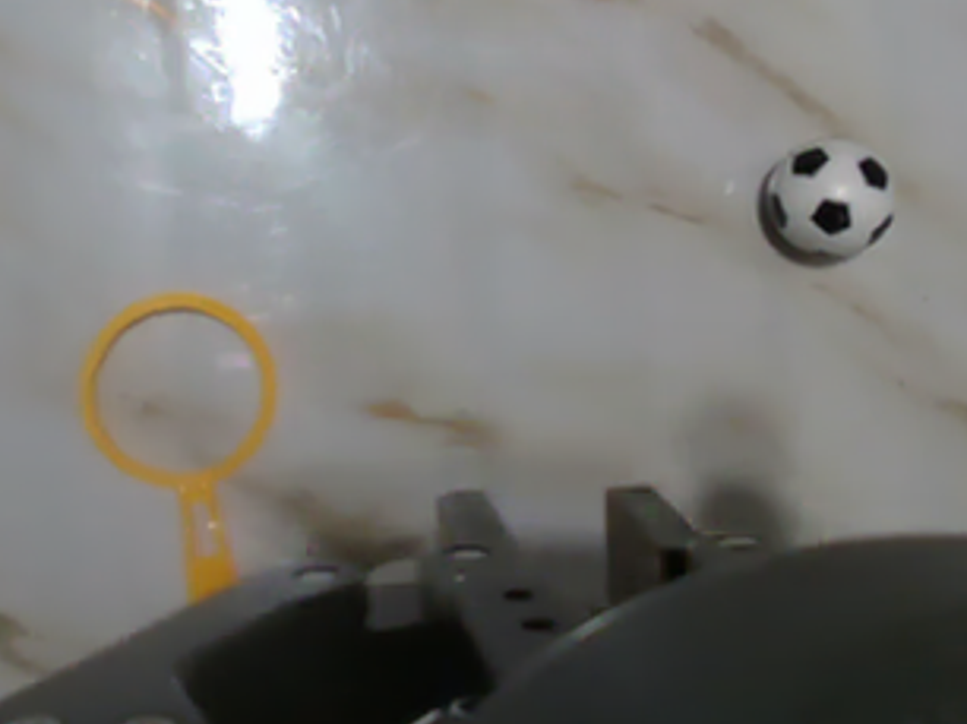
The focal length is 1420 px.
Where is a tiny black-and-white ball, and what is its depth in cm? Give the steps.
Position in the image: (826, 203)
Edge pixels: (827, 140), (827, 257)
Size in pixels = 257 - 140 = 117 px
True size ~ 3.4 cm
Depth = focal length * true size / size in pixels = 1420 * 3.4 / 117 = 41.3 cm
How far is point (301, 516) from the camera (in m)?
0.44
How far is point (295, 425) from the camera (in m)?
0.44
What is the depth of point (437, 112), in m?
0.44
